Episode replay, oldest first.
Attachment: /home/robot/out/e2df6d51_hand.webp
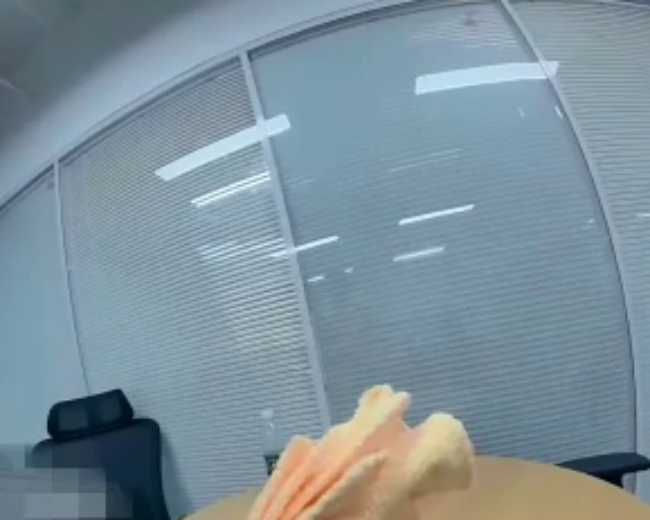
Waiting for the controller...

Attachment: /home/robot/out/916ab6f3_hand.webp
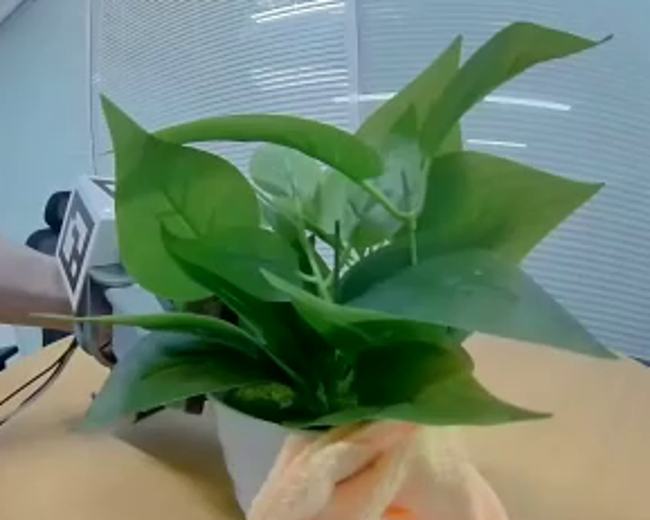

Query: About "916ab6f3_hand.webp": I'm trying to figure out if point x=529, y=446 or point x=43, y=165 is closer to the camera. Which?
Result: point x=529, y=446
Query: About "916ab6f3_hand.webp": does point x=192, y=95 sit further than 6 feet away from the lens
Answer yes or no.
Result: no
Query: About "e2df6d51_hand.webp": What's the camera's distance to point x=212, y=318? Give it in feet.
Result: 4.0
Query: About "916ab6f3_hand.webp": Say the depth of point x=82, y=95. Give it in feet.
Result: 4.3
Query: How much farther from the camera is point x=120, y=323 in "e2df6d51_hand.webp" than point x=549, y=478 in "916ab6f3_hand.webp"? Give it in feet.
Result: 3.5
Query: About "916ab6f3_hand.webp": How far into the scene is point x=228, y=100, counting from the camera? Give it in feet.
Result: 3.7
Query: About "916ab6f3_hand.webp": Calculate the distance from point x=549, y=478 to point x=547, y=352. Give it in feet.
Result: 1.1
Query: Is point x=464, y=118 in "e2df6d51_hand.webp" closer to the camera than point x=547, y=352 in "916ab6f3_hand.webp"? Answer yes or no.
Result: no
